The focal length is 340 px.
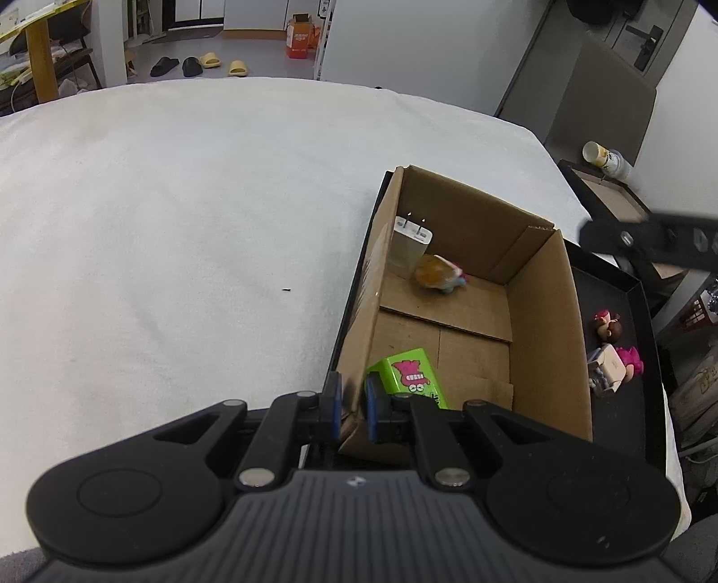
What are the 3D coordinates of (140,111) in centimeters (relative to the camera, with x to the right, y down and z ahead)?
(-36.4, -32.1, 41.4)

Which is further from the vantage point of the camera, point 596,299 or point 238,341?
point 596,299

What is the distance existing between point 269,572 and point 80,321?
0.295 meters

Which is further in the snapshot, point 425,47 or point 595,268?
point 425,47

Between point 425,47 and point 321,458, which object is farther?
point 425,47

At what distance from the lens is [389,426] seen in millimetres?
96

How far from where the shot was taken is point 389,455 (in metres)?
0.199

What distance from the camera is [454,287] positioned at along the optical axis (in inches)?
12.22

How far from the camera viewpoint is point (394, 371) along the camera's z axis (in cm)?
20.1

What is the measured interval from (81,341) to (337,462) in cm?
23.2

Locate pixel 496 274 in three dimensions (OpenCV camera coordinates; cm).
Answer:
(14.3, -2.7, 31.5)

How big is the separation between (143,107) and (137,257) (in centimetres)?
37.1

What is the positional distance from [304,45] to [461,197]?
211.2 cm

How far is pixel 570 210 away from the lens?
485mm

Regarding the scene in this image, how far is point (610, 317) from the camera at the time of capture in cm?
32.5

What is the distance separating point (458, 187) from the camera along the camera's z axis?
0.253m

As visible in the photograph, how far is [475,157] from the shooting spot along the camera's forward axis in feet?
1.614

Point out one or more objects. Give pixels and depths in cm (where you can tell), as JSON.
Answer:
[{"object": "black tray", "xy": [646, 403]}, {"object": "white bed", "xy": [179, 224], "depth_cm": 30.0}]
